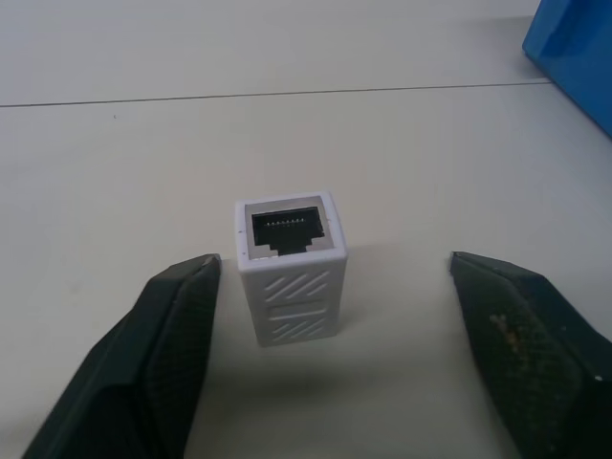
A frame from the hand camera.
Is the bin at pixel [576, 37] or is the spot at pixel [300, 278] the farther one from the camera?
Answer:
The bin at pixel [576, 37].
